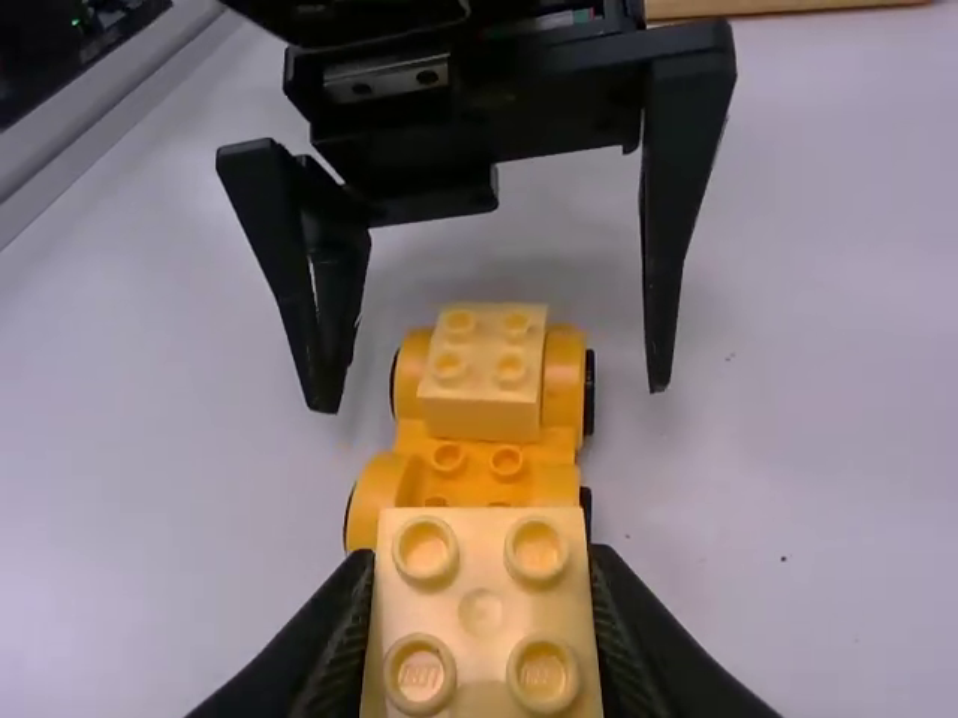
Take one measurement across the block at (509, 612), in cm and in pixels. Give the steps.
Physical size ≈ 3.1 cm
Edges: (373, 612), (590, 612)
Size in pixels = 590 - 373 = 217 px
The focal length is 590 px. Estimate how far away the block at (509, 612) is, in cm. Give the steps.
Distance = focal length * physical size / size in pixels = 590 * 3.1 / 217 = 8.4 cm
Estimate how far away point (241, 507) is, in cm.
18.5
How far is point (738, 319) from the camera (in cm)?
21.4
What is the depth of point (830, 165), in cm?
27.1
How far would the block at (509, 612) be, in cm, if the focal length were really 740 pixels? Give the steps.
Distance = focal length * physical size / size in pixels = 740 * 3.1 / 217 = 10.6 cm
